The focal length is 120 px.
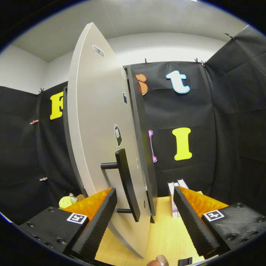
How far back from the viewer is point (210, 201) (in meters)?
0.083

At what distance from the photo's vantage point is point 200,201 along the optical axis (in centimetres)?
9.0

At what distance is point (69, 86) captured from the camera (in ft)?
0.423

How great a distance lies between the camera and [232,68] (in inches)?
21.75

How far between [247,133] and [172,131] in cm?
61.7

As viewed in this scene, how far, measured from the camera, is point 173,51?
96.5cm

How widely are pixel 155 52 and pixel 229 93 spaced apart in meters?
0.874

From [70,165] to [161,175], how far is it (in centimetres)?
82.3

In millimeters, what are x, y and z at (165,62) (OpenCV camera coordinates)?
(290, -781, 945)

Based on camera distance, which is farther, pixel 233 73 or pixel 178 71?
pixel 178 71

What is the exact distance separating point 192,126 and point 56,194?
1.559 m

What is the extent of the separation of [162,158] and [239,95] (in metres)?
0.866

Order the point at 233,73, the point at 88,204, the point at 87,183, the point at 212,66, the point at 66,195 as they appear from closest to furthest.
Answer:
the point at 88,204 < the point at 87,183 < the point at 233,73 < the point at 212,66 < the point at 66,195

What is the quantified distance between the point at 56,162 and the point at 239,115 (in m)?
1.643

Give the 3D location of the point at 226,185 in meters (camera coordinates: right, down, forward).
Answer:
(0.813, 0.528, 0.723)

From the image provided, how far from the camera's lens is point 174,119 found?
3.095ft

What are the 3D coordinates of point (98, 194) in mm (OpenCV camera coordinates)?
(-43, 83, 123)

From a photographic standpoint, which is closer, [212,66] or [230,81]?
[230,81]

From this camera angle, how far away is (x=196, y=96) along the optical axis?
910mm

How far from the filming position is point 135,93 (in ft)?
1.566

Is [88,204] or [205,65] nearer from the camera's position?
[88,204]

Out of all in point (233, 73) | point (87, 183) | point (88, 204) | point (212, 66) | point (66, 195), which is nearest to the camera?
point (88, 204)

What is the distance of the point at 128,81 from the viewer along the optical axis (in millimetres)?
481
